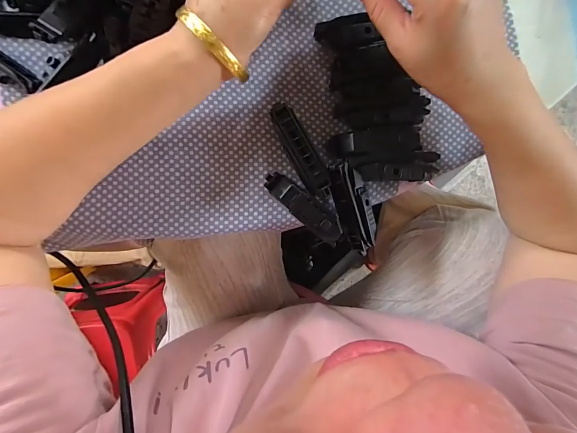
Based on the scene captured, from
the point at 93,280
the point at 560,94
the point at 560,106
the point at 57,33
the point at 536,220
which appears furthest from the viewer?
the point at 560,106

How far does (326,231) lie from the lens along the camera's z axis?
0.262m

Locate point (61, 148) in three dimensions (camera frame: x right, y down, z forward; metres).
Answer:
(-0.138, -0.042, 0.209)

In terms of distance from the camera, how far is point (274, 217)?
1.059ft

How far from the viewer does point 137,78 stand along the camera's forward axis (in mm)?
193

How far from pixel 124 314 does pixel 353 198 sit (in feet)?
2.436

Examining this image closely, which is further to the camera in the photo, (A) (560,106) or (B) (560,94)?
(A) (560,106)

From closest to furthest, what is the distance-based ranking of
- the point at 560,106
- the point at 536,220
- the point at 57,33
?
the point at 57,33 < the point at 536,220 < the point at 560,106

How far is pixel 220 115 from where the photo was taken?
27.0 centimetres

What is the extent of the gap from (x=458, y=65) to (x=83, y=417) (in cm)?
29.4

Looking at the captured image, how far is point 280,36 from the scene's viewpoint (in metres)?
0.271

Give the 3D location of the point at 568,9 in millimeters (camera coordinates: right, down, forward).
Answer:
(260, -192, 289)

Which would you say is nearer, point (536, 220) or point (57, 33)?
point (57, 33)

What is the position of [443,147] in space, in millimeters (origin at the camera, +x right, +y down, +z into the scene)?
(139, -62, 287)

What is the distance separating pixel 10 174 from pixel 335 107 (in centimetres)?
22.8

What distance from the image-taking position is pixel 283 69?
0.272 metres

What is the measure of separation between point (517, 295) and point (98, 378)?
31.4cm

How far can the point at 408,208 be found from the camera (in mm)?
551

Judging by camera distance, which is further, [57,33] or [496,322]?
[496,322]

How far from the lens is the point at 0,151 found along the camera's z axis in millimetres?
194

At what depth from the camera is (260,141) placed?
0.898ft

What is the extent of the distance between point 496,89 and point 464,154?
84 millimetres

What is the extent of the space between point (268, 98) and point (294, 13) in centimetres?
7.6
